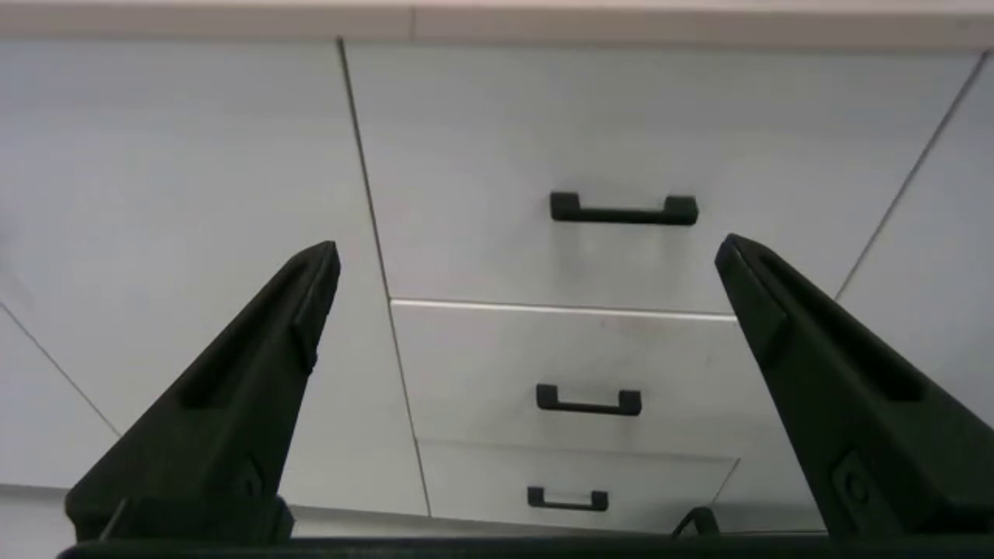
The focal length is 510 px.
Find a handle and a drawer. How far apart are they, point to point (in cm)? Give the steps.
Handle: pixel (677, 215), depth ≈ 35.0 cm
Drawer: pixel (781, 137), depth ≈ 32.9 cm
Offset across the image ≈ 7.7 cm
Depth offset = 35.0 - 32.9 = 2.1 cm
Straight-line distance = √(offset across the image² + depth offset²) = √(7.7² + 2.1²) = 8.0 cm
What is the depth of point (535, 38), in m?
0.290
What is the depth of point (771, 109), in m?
0.317
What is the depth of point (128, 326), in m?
0.483
